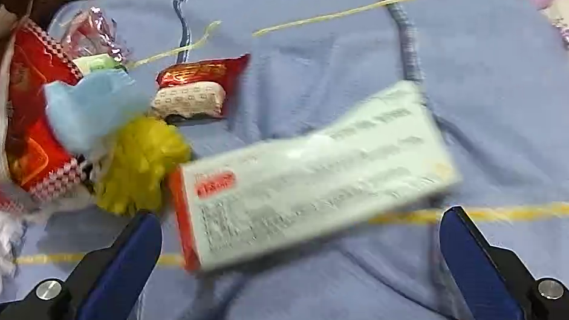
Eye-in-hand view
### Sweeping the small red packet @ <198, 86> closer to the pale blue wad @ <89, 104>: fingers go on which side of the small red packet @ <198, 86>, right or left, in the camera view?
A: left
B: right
B: right

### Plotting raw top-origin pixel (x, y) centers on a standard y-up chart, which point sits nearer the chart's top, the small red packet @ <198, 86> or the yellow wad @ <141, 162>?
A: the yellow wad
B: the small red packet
A: the yellow wad

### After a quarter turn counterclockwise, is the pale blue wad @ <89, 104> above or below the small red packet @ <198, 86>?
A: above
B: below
B: below

